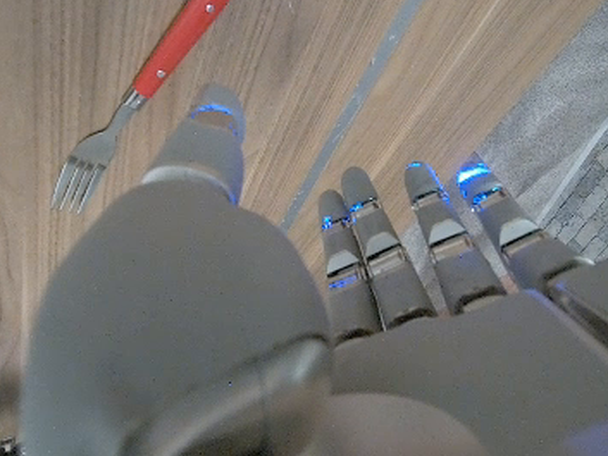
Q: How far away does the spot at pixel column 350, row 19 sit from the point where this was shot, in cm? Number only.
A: 29.6
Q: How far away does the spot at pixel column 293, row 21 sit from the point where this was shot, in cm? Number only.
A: 27.6
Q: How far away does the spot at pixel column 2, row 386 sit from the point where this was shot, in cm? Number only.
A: 45.6
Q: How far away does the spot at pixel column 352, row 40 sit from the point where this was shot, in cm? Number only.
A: 31.1
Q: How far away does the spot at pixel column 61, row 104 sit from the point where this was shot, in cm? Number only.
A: 25.0
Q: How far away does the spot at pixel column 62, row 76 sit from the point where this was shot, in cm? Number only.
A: 23.8
